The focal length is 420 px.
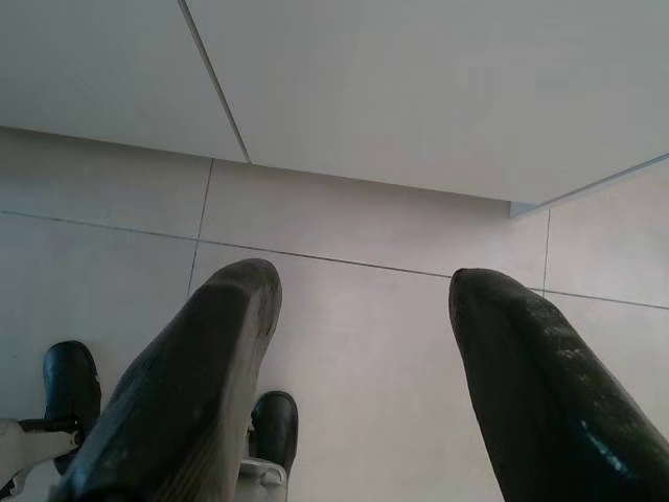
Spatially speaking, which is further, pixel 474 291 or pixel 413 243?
pixel 413 243

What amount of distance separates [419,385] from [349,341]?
0.124 metres

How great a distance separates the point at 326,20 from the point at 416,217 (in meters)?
0.411

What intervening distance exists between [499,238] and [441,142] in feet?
0.913

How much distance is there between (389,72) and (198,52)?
0.170m

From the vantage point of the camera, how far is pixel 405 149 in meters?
0.495

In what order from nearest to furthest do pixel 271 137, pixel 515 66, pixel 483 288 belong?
pixel 483 288 → pixel 515 66 → pixel 271 137

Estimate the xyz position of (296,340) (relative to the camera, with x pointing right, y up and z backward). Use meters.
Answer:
(-0.059, -0.143, -0.645)

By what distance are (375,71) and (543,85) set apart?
0.138 meters

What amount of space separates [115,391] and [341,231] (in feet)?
2.013

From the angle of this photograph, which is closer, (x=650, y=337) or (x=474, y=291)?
(x=474, y=291)

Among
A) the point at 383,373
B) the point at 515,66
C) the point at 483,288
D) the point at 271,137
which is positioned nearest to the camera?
the point at 483,288

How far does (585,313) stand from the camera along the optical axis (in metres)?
0.690

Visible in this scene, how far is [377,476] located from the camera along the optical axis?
0.623 meters

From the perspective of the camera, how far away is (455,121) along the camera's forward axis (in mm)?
422

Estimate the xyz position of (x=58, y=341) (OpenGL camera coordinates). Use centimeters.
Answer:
(-41.3, -14.2, -62.9)

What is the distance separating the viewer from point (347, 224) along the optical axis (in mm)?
673

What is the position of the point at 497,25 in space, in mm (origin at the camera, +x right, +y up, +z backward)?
(111, 150, -287)

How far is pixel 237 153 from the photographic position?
58.8 centimetres

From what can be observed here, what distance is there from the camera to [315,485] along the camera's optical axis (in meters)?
0.622

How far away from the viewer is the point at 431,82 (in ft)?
1.190

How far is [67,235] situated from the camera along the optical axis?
0.656m

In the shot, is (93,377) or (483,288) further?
(93,377)
